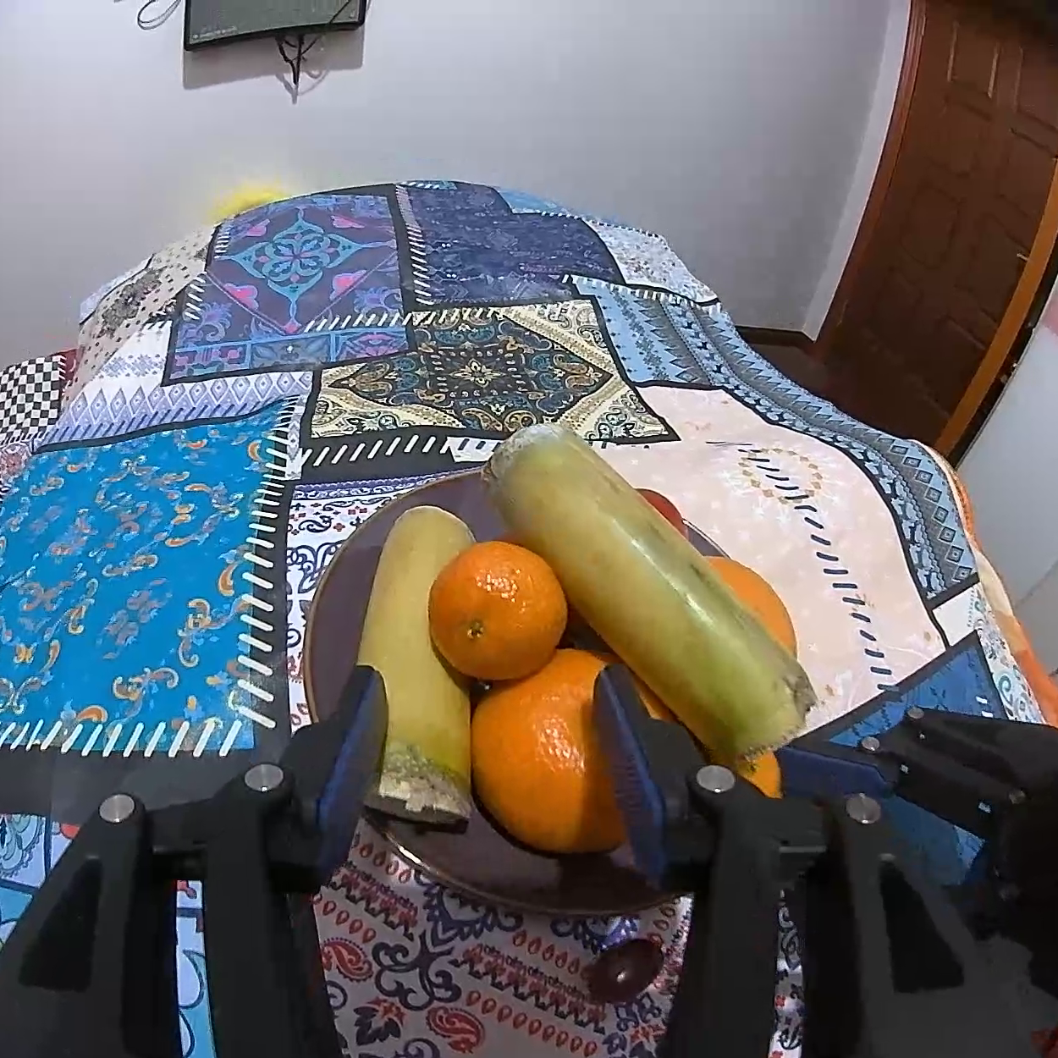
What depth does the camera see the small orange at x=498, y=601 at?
It's roughly 13.0cm from the lens.
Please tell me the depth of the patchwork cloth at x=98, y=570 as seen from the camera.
It's about 19.6cm away.
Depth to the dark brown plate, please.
Approximately 13.2cm.
